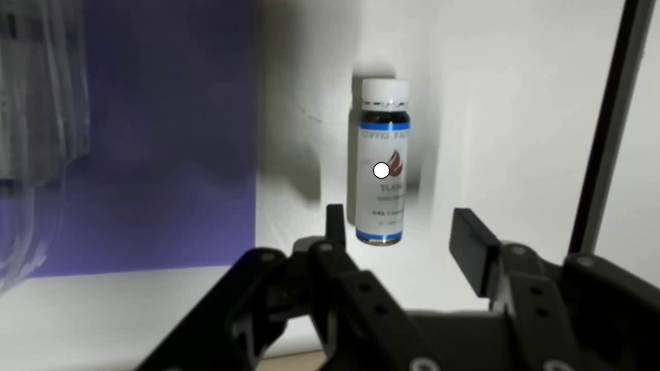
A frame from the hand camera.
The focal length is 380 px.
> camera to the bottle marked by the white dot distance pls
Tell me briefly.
0.178 metres or so.
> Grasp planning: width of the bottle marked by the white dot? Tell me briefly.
I'd put it at 0.023 metres.
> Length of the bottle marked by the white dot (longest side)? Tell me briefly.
Maybe 0.080 metres.
